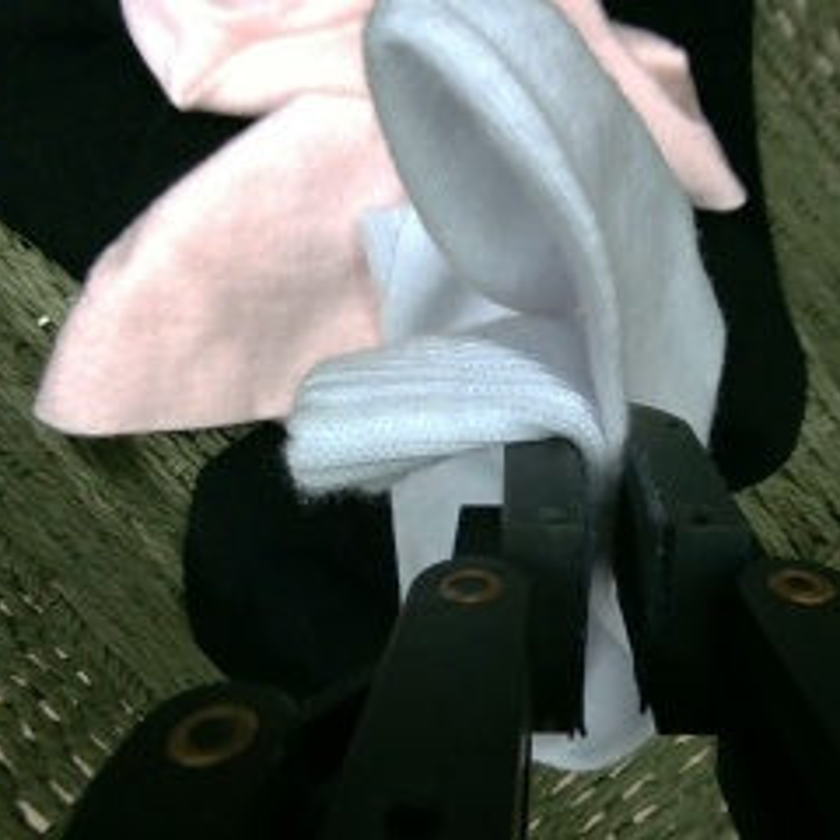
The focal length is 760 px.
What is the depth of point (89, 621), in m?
0.20
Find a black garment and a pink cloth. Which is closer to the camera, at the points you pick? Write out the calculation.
Black garment: at (292, 565), depth ≈ 20.1 cm
Pink cloth: at (229, 295), depth ≈ 17.2 cm
Compare the depths: 17.2 < 20.1
Closer to the camera: pink cloth
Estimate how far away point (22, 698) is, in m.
0.17
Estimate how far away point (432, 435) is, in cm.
9.6
